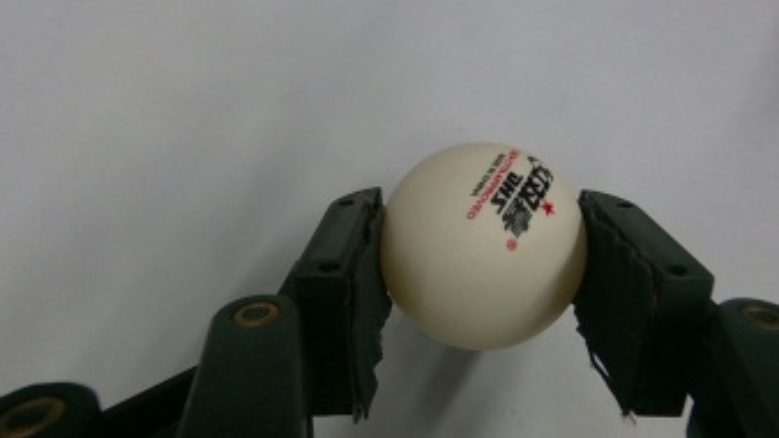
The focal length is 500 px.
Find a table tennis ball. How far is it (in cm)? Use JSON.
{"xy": [482, 250], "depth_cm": 7.3}
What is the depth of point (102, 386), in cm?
11.7
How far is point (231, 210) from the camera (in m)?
0.131
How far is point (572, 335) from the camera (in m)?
0.132
